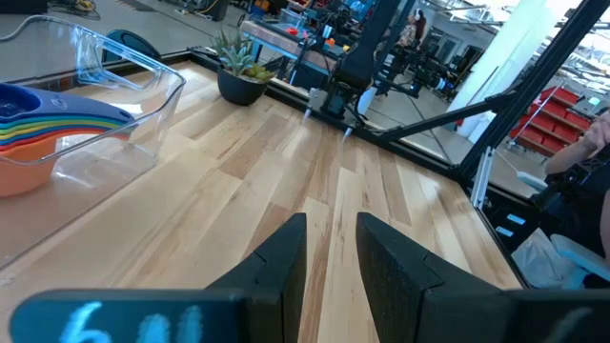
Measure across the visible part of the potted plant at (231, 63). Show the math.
Physical size ≈ 13.5 cm
Edges: (215, 43), (258, 97)
Size in pixels = sqrt((258 - 215)^2 + (97 - 43)^2) = 69 px
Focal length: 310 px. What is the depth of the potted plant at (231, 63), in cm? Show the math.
Depth = focal length * physical size / size in pixels = 310 * 13.5 / 69 = 60.7 cm
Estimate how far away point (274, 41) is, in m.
1.79
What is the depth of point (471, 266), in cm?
46.4
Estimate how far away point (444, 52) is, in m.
4.00
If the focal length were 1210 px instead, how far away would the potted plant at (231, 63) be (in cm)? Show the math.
Depth = focal length * physical size / size in pixels = 1210 * 13.5 / 69 = 236.7 cm
